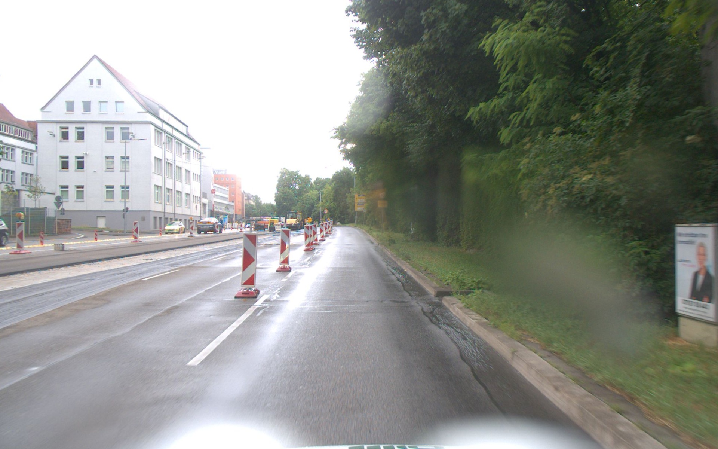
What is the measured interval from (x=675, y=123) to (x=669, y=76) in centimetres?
75

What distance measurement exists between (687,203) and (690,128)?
3.45 feet

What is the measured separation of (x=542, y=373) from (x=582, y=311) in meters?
2.94

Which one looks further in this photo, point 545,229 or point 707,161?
point 545,229

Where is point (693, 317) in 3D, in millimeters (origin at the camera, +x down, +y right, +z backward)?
(1141, 4051, -7447)

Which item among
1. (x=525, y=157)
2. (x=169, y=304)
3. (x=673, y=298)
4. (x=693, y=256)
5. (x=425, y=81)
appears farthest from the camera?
(x=425, y=81)

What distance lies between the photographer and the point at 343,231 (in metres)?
56.1

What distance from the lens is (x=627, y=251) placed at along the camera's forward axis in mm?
8585

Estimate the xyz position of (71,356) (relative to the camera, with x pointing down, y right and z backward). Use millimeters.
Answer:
(1482, -3375, -6938)

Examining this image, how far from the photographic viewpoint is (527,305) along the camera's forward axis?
9066 millimetres

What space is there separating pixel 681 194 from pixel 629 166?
2.54 feet

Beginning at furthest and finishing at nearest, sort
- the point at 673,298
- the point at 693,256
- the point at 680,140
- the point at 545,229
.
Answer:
the point at 545,229, the point at 680,140, the point at 673,298, the point at 693,256

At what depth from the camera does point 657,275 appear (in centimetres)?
843

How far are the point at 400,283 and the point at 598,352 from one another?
939cm

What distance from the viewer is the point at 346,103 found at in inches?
1291

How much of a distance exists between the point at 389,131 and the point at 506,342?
2273 centimetres

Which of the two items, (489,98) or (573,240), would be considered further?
(489,98)

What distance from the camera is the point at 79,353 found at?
280 inches

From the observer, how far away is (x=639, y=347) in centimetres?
634

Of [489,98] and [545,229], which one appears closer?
[545,229]

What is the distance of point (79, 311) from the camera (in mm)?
10233

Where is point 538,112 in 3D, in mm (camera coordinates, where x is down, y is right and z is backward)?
(-1939, 3239, -11287)

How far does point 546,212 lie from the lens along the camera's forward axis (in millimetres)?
9766
